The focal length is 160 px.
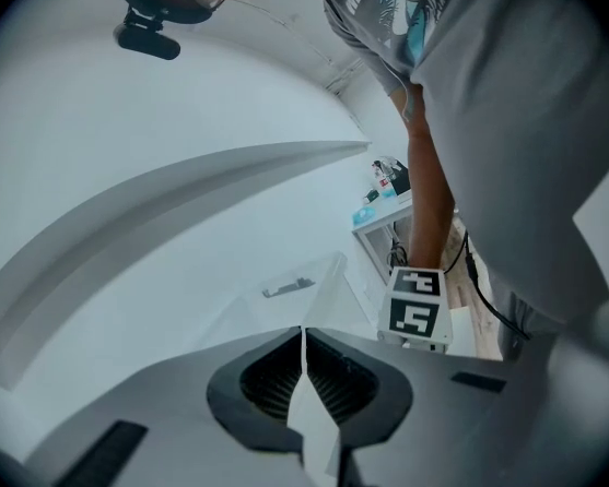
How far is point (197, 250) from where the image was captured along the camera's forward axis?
0.476m

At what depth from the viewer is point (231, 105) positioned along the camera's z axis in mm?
599

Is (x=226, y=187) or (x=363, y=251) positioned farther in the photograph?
(x=363, y=251)

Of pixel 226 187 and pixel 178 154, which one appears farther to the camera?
pixel 226 187

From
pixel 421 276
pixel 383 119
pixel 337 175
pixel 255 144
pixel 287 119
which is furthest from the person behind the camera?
pixel 383 119

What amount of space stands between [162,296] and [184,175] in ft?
1.235

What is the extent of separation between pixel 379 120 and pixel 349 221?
12.169 ft

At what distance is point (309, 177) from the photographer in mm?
1095

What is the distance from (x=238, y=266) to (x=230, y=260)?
0.126ft

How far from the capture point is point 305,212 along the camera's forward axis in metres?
0.924

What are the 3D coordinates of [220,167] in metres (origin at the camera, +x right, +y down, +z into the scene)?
(-0.332, -0.301, 0.578)

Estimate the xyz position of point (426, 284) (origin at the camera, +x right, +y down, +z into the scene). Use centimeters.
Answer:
(13.6, 4.6, 15.6)

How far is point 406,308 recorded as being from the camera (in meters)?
0.153

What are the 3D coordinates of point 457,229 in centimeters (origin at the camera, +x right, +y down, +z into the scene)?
(163.7, -14.9, 139.0)

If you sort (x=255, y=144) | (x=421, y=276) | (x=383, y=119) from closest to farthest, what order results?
(x=421, y=276) → (x=255, y=144) → (x=383, y=119)

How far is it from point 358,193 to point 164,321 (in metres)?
1.759

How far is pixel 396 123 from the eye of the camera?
3088mm

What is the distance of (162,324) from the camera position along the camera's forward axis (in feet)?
1.108

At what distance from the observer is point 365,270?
1186 mm

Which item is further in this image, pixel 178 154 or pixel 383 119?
pixel 383 119

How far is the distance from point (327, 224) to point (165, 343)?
37.72 inches

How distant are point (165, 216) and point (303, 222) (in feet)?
2.050

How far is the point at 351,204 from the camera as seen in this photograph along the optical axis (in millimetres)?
1419
